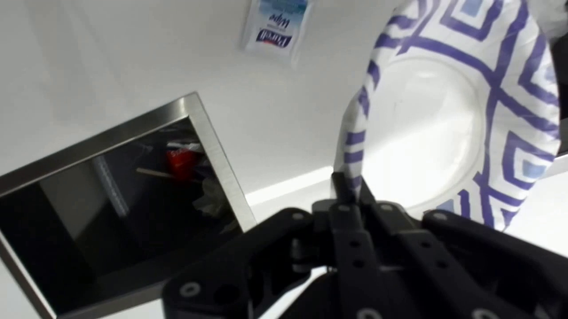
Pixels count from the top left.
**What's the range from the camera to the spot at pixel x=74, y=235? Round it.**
40 cm

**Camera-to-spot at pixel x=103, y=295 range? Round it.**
38 cm

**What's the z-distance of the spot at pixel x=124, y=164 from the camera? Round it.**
33 cm

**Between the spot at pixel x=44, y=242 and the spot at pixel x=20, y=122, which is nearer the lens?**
the spot at pixel x=20, y=122

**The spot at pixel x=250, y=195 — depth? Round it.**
33 cm

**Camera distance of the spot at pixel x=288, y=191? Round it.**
32 cm

